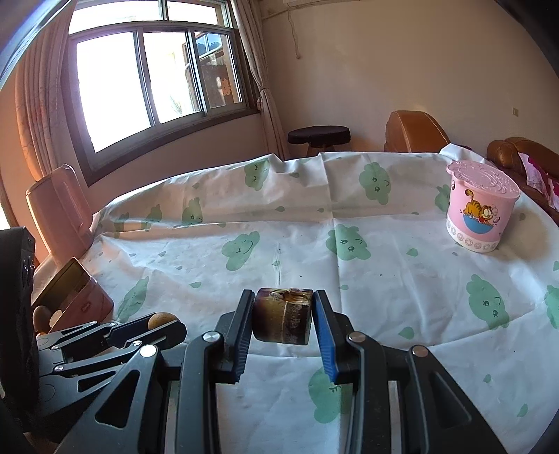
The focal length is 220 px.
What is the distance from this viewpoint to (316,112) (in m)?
2.01

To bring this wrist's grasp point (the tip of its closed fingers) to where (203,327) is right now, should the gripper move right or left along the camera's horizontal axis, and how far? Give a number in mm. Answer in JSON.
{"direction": "left", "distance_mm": 71}

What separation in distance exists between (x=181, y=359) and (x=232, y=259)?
17.4 cm

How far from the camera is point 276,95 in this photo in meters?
2.02

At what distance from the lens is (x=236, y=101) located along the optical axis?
180.1cm

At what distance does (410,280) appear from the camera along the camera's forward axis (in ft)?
0.56

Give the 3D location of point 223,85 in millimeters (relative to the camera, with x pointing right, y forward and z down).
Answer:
(-557, 1604, -1486)

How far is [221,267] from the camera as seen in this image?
0.760 feet

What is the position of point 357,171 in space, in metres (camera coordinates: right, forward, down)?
(0.106, 0.276, -0.096)

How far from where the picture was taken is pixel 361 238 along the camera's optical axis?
0.23 meters

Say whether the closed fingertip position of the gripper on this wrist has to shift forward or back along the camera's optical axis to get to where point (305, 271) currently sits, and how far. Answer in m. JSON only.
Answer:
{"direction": "forward", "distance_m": 0.074}

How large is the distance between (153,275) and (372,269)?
24.9cm

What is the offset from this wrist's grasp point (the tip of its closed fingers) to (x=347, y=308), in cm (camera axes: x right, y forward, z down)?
(5.1, 3.1, 1.8)

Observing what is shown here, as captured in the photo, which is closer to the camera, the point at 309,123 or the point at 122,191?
the point at 122,191

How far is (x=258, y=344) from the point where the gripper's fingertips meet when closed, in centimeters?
5.2

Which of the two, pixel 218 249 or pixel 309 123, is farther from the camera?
pixel 309 123

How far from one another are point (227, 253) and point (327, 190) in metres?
0.15

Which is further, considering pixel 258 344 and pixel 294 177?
pixel 294 177

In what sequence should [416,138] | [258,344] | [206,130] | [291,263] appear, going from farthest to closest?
[206,130]
[416,138]
[291,263]
[258,344]

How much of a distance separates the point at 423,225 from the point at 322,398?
0.23m

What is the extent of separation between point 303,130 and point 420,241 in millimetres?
1998

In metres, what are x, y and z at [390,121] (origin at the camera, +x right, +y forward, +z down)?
(0.784, 1.231, -0.865)

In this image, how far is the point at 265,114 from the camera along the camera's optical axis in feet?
6.37

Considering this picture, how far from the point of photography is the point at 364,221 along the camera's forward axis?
0.830ft

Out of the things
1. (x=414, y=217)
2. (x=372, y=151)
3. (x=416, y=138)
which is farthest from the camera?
(x=372, y=151)

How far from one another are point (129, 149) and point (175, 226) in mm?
1172

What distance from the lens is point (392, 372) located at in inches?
2.43
